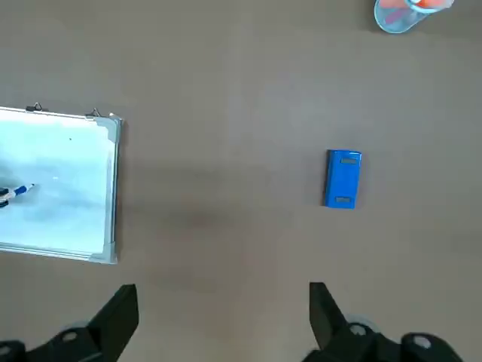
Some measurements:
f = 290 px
Operator: Test item: indicate whether the blue eraser @ <343, 178> is located left or right of the gripper.
Robot: Right
Operator: Along the approach direction, how far must the gripper still advance to reach the blue eraser @ <343, 178> (cm)?
Robot: About 38.7 cm
Operator: From the wrist camera's point of view, how high or low is the blue eraser @ <343, 178> relative to the gripper's aim (cm)?
Robot: 1.7 cm up
